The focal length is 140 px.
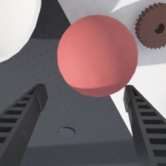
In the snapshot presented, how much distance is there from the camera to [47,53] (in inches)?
6.33

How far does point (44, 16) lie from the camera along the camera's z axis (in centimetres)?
13.9

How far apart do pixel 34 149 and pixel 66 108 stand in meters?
0.131

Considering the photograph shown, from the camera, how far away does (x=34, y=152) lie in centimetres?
28.4

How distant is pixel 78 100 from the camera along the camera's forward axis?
0.197 m

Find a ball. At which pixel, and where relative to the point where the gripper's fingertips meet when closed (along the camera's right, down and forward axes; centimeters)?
(97, 55), offset (0.7, -2.5, -4.5)

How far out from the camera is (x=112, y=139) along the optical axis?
0.243 meters

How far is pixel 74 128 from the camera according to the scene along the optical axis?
0.765ft

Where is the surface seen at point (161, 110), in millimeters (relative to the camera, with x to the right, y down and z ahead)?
(114, 40, 194)

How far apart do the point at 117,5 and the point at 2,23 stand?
0.345 ft

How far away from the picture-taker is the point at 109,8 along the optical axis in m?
0.127

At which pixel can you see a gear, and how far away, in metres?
[164, 28], 0.120 metres

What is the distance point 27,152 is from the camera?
0.285 m

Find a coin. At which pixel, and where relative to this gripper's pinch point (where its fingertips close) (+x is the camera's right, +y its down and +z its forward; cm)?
(66, 132), offset (-2.8, 7.2, 10.3)

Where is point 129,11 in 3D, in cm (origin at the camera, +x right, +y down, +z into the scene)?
(4.3, -6.6, 12.7)
